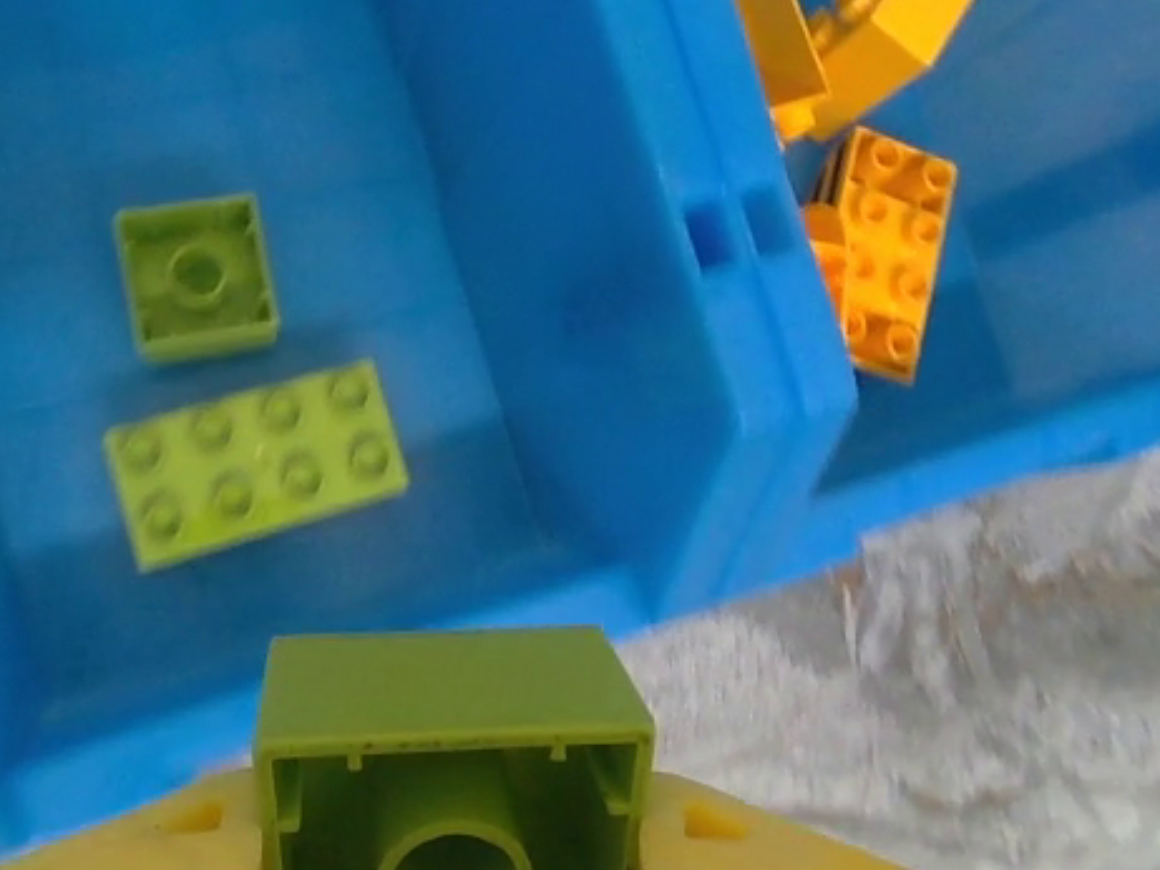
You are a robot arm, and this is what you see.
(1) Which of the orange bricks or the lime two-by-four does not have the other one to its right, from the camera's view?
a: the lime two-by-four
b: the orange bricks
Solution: b
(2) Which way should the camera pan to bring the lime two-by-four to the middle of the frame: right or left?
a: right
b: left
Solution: b
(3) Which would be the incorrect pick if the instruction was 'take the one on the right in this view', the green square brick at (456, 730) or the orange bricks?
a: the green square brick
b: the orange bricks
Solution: a
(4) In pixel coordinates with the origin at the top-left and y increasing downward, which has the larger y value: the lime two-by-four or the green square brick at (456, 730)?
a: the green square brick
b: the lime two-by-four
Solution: a
